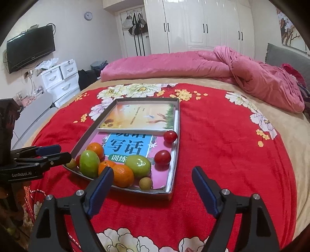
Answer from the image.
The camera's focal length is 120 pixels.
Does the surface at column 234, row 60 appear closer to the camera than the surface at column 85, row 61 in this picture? Yes.
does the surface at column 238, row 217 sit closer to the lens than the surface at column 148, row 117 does Yes.
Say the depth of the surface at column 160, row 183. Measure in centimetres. 19.1
